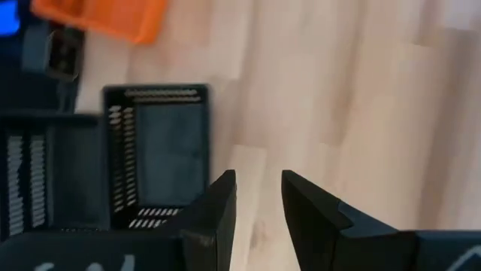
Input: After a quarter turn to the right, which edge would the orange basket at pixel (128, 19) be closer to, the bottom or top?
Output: top
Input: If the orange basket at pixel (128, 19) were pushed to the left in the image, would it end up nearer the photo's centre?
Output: no
